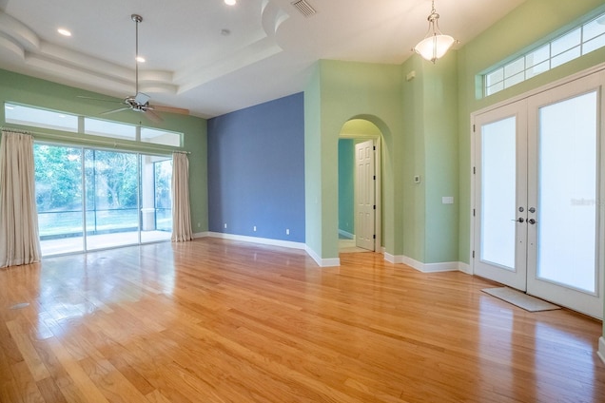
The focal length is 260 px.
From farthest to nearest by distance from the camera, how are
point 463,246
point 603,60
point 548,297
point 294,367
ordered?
point 463,246
point 548,297
point 603,60
point 294,367

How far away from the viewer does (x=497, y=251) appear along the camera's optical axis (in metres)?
3.71

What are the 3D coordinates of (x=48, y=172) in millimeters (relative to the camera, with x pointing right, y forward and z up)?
(-5301, 5454, 606)

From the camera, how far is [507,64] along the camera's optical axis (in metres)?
3.59

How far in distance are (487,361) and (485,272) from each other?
2322 millimetres

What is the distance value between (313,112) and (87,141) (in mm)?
5048

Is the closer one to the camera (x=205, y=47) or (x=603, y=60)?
(x=603, y=60)

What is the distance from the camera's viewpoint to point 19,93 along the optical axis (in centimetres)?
495

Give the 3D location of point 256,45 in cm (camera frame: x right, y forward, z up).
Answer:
(-80, 452, 271)

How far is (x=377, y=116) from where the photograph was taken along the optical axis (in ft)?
15.5

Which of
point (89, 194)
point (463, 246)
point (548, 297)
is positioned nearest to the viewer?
point (548, 297)

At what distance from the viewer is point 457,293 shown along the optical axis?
3.35 meters

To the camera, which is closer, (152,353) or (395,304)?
(152,353)

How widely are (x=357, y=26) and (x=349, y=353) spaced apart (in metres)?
3.96

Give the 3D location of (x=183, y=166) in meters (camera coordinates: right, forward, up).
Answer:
(-3.40, 7.44, 0.99)

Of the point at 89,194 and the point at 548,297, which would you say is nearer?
the point at 548,297

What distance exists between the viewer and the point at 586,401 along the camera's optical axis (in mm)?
1571

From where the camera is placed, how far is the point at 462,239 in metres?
4.30

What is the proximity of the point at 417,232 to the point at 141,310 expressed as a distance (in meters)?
4.11

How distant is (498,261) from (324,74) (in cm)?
398

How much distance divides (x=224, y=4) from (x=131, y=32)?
184 cm

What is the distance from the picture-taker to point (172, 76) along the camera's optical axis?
5.88m

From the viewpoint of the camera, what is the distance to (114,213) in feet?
22.2
